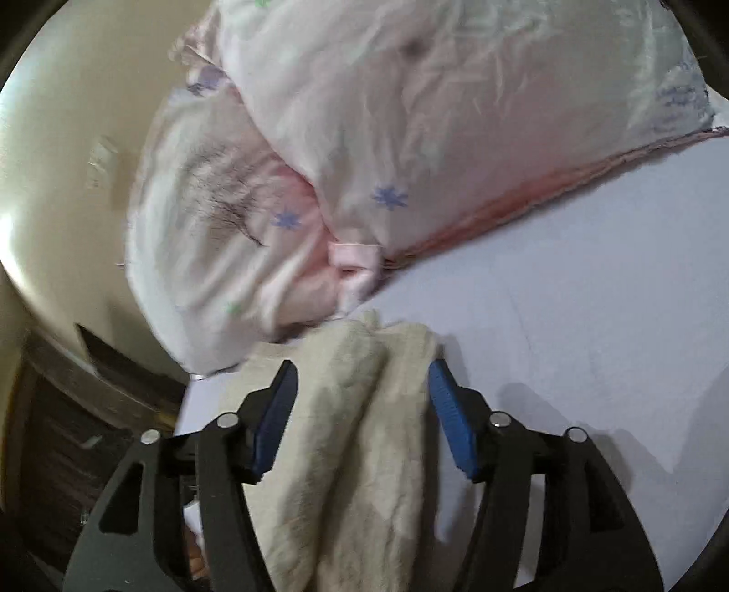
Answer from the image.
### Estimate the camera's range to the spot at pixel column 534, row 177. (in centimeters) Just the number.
15.4

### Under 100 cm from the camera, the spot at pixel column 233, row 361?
Yes.

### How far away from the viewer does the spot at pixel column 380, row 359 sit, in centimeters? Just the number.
16.5

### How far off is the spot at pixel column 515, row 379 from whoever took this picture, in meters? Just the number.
0.129

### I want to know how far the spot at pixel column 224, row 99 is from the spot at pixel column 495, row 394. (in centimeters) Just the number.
34.1

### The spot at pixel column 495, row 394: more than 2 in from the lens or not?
Yes.

